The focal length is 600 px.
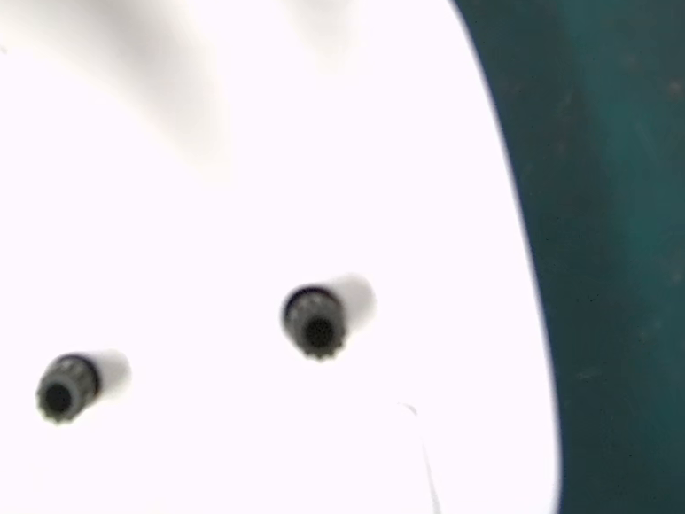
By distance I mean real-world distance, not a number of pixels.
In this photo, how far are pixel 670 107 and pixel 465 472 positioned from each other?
77mm

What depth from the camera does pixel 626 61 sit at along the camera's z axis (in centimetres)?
11.9

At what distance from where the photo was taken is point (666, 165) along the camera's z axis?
0.397ft

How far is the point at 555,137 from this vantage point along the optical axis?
0.391 ft

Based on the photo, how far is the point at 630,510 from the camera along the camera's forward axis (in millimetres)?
124

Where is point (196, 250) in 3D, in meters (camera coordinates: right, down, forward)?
(-0.016, -0.001, 0.067)

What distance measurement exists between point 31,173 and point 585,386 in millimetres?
99

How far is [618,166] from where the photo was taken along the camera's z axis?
0.395 ft

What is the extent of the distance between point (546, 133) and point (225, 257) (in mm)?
72

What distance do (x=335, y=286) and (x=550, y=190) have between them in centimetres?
6.2

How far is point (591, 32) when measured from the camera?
11.8cm

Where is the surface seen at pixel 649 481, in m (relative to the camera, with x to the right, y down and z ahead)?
(0.047, 0.033, 0.124)

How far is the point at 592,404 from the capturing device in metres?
0.123

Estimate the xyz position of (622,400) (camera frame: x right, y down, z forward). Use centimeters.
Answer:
(4.3, 2.1, 12.3)

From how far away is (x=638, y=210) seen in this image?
12.1 cm

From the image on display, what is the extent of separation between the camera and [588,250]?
0.397 ft
